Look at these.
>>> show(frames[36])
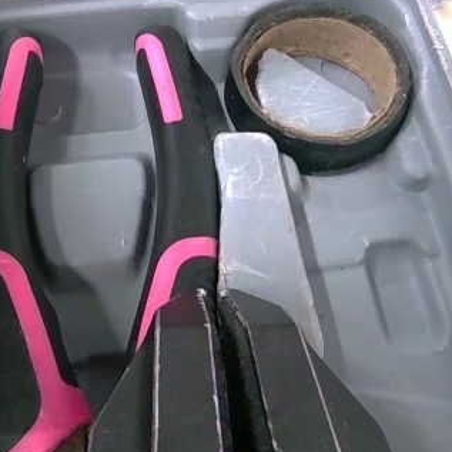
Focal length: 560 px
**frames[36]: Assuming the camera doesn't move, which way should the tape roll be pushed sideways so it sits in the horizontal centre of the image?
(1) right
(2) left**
(2)

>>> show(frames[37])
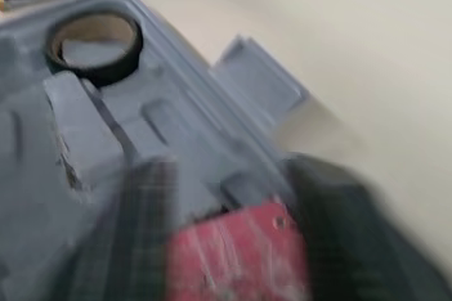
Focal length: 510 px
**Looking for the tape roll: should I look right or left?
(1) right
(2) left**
(2)

